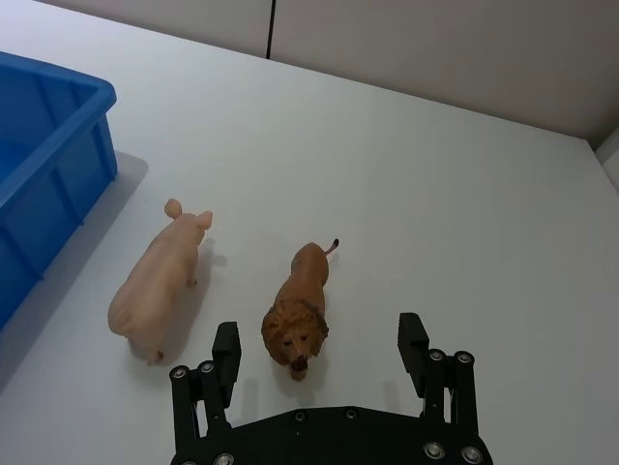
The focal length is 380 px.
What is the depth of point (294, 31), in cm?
43.5
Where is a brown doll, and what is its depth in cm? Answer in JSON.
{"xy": [305, 289], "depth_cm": 20.2}
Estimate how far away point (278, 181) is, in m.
0.33
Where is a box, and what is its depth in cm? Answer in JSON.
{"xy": [59, 98], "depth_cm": 25.9}
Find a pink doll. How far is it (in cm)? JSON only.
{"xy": [161, 277], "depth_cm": 19.9}
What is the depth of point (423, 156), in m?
0.39
